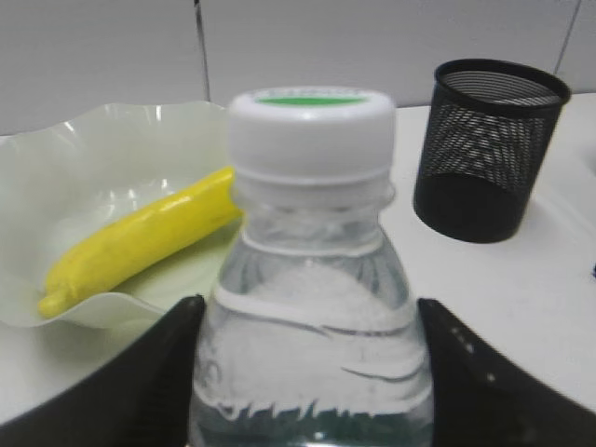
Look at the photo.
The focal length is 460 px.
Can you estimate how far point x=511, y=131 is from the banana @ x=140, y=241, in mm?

They're about 227 millimeters apart.

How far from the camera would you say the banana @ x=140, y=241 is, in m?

Its depth is about 0.262 meters.

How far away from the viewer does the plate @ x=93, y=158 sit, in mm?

336 millimeters from the camera.

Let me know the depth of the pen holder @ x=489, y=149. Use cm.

Roughly 28.6 centimeters from the viewpoint.

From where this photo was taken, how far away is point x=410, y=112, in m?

0.502 meters, roughly.

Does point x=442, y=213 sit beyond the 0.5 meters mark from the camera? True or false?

false

